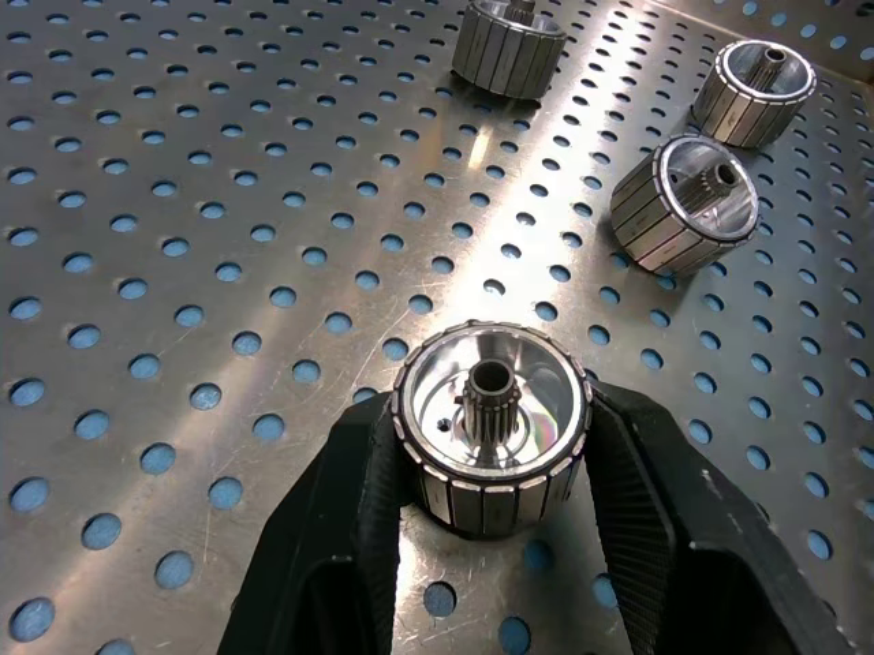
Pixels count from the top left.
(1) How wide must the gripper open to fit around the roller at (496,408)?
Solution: I'd say 0.037 m.
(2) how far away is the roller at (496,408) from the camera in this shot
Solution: The roller at (496,408) sits about 0.095 m away.
